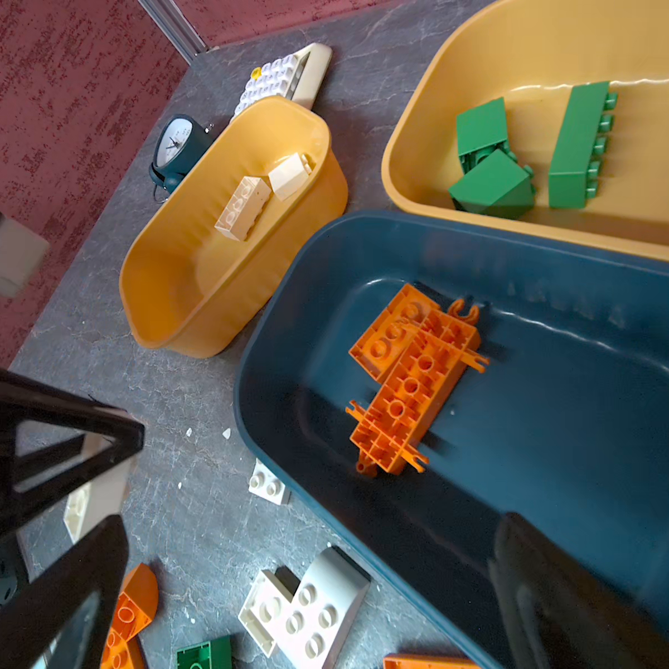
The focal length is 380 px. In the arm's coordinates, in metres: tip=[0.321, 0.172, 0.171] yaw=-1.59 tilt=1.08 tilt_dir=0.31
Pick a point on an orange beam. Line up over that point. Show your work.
Orange beam: pixel (413, 381)
Where the gripper would land: (446, 553)
Offset right in the image ≈ 0.000 m
Offset up in the image ≈ 0.088 m
Image right, in the arm's axes = (cos(yaw), sin(yaw)) = (cos(-1.59), sin(-1.59)) = (-0.019, -1.000)
Image up, in the arm's axes = (-sin(yaw), cos(yaw)) = (1.000, -0.019)
Move = offset right × image right + offset up × image up = 0.000 × (-0.019, -1.000) + 0.088 × (1.000, -0.019) = (0.088, -0.002) m
Goal = tip + move = (0.321, 0.172) + (0.088, -0.002) = (0.409, 0.170) m
Length of the move = √(0.088² + (-0.002)²) = 0.088 m
Lined up already (within 0.02 m)? 0.088 ≥ 0.02, so no
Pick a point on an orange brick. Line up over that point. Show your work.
Orange brick: pixel (390, 335)
Where the gripper would land: (446, 553)
Offset right in the image ≈ -0.013 m
Offset up in the image ≈ 0.126 m
Image right, in the arm's axes = (cos(yaw), sin(yaw)) = (cos(-1.59), sin(-1.59)) = (-0.019, -1.000)
Image up, in the arm's axes = (-sin(yaw), cos(yaw)) = (1.000, -0.019)
Move = offset right × image right + offset up × image up = -0.013 × (-0.019, -1.000) + 0.126 × (1.000, -0.019) = (0.126, 0.011) m
Goal = tip + move = (0.321, 0.172) + (0.126, 0.011) = (0.447, 0.183) m
Length of the move = √(0.126² + 0.011²) = 0.126 m
Lined up already (within 0.02 m)? 0.126 ≥ 0.02, so no
